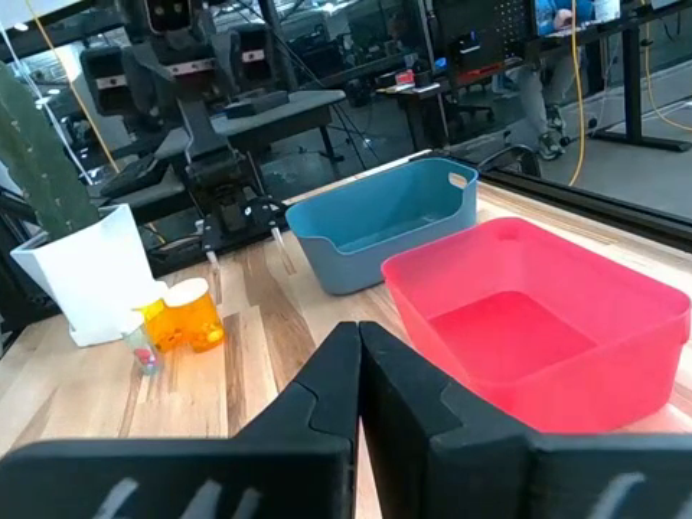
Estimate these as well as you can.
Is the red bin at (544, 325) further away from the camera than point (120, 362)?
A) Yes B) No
B)
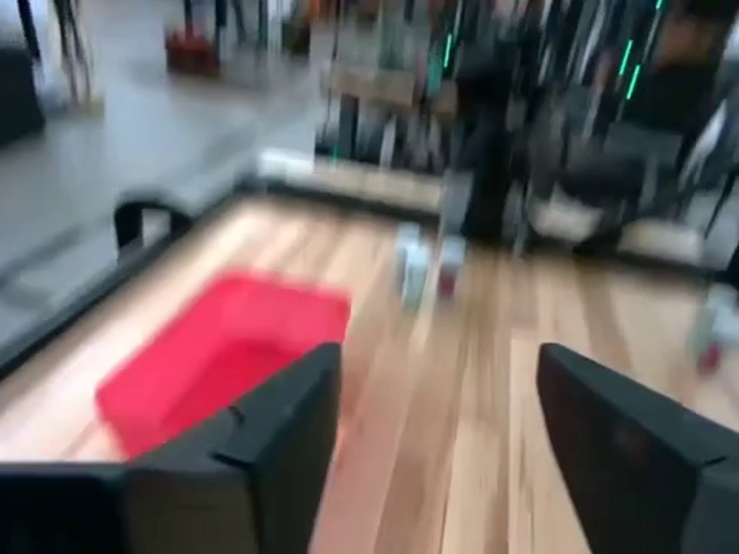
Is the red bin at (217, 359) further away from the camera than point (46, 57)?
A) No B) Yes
A)
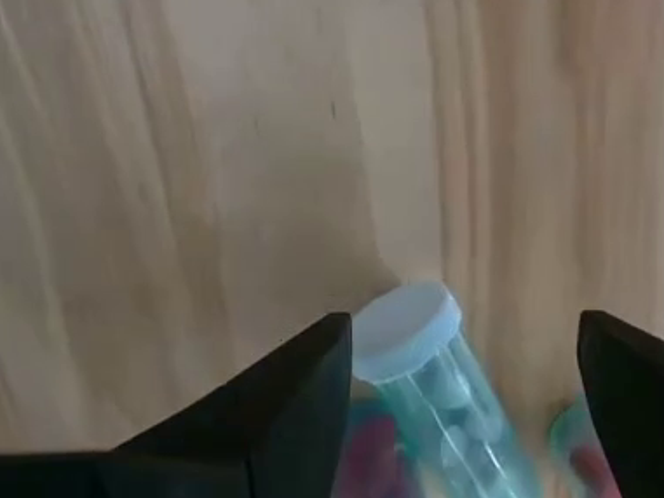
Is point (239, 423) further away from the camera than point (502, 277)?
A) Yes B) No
B)
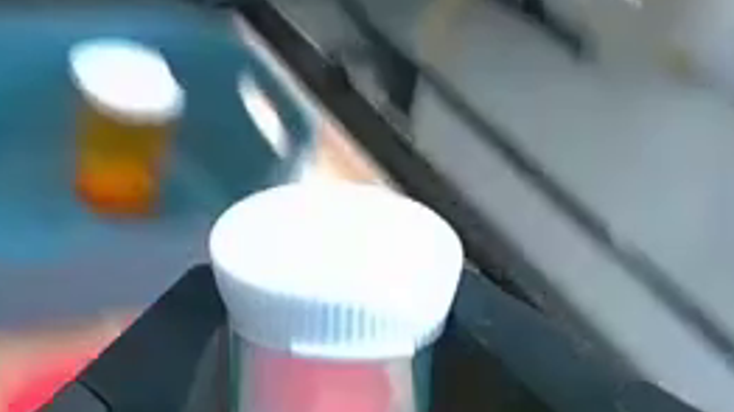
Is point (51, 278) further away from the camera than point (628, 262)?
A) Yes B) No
B)
